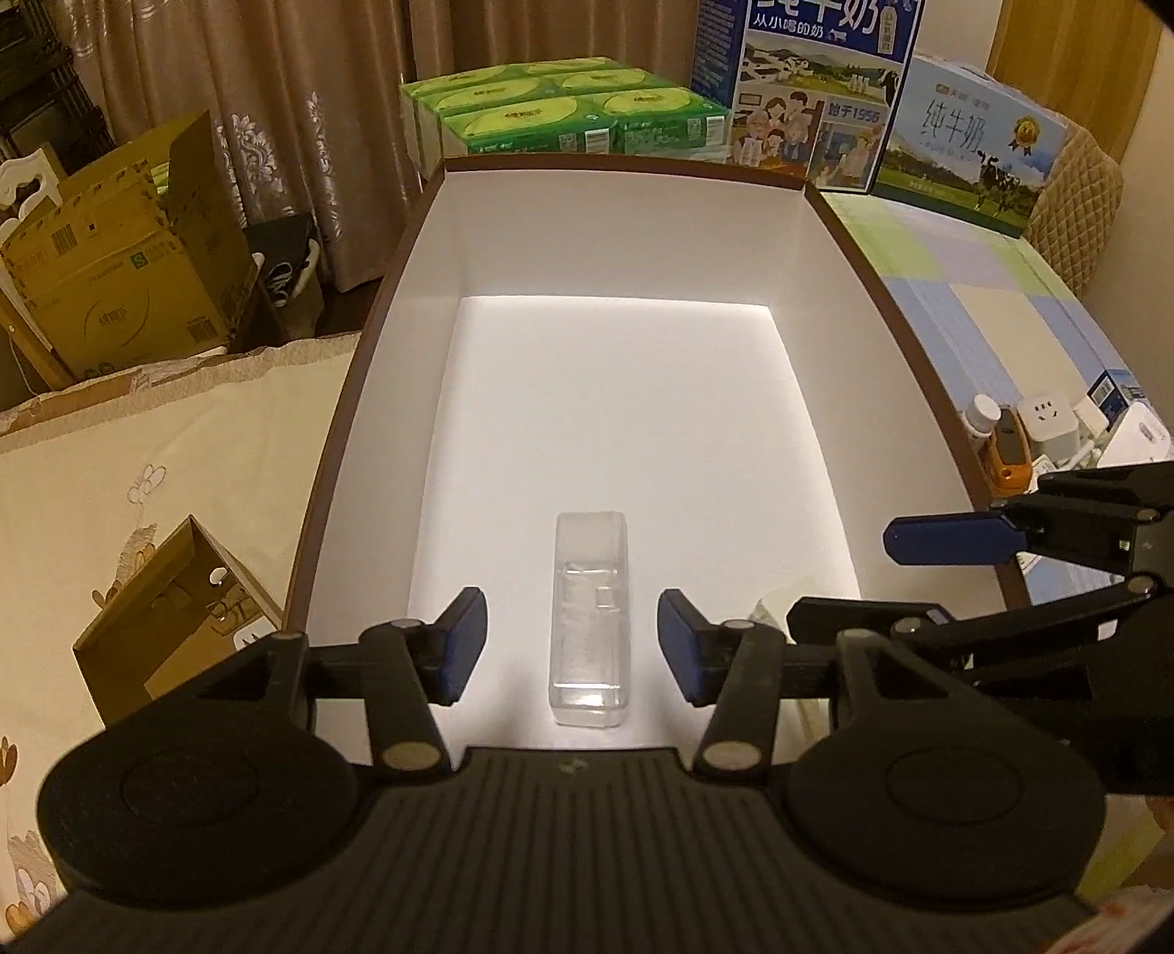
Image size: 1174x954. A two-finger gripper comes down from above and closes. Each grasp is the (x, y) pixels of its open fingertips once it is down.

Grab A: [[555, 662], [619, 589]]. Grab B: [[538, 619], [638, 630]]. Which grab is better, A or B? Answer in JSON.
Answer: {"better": "B", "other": "too_narrow"}

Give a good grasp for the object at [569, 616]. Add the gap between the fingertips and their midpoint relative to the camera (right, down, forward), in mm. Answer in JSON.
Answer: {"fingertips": [[527, 627], [646, 627]], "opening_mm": 52, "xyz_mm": [6, 71, 230]}

